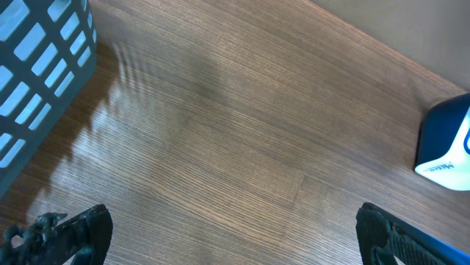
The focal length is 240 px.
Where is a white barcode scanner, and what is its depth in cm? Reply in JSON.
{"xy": [443, 154], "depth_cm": 31.1}
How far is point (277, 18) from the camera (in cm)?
37.7
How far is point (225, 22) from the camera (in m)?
0.351
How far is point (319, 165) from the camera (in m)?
0.321
